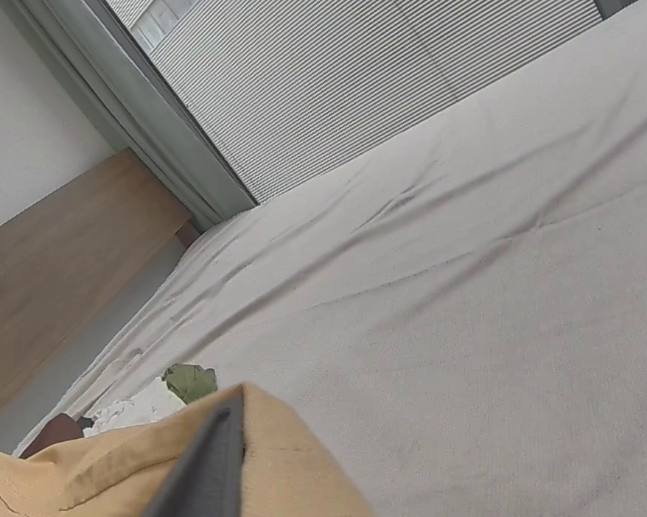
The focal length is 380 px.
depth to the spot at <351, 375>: 42.7 cm.
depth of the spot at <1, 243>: 85.3 cm.
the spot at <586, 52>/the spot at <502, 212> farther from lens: The spot at <586, 52>.
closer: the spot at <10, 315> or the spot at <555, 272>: The spot at <555, 272>.
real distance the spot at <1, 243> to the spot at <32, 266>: 11.8 cm.
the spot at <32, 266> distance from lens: 91.4 cm.
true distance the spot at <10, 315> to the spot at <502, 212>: 114.8 cm.
